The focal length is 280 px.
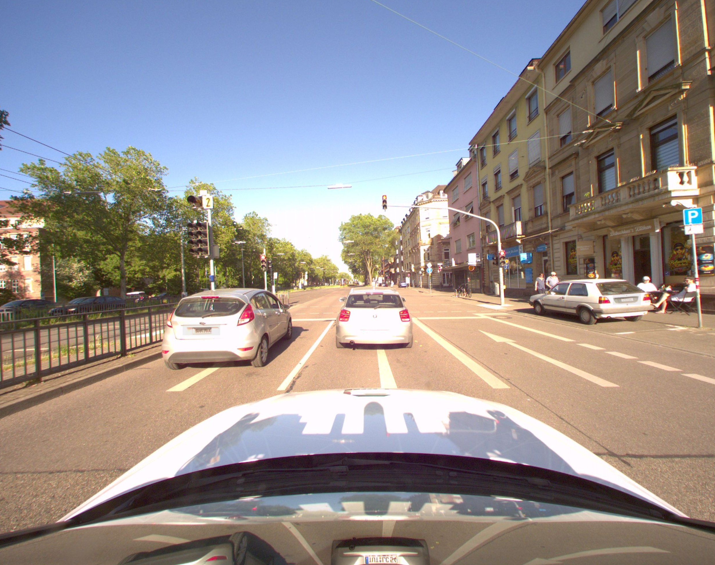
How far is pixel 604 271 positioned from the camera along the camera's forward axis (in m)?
13.2

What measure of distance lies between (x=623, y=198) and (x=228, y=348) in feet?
48.1

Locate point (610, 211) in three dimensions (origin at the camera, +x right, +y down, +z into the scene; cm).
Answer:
(1040, -287, 1130)

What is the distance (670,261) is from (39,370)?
18322mm

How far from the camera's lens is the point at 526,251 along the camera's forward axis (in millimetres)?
19147

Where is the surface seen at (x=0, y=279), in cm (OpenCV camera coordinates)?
(-6729, -58, 5414)

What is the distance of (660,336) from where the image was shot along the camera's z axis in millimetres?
6855

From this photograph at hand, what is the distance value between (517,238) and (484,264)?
6.96 metres

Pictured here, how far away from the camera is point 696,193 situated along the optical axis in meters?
8.98

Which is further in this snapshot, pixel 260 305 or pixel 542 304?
pixel 542 304

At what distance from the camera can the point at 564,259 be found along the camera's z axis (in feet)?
51.4

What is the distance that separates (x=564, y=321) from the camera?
963 cm

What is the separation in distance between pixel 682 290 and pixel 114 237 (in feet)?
159

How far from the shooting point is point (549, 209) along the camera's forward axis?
16.6 m

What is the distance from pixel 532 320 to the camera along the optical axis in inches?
405

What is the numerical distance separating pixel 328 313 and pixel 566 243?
13.9 metres

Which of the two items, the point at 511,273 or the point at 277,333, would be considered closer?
the point at 277,333

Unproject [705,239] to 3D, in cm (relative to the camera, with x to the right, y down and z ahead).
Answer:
(1144, -139, 896)

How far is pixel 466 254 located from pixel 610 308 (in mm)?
22744

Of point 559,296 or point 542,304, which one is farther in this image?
point 542,304

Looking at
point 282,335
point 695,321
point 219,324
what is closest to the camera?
point 219,324

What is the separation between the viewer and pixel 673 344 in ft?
20.3

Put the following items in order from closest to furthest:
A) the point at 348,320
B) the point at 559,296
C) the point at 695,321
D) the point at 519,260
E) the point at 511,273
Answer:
the point at 348,320 < the point at 695,321 < the point at 559,296 < the point at 519,260 < the point at 511,273
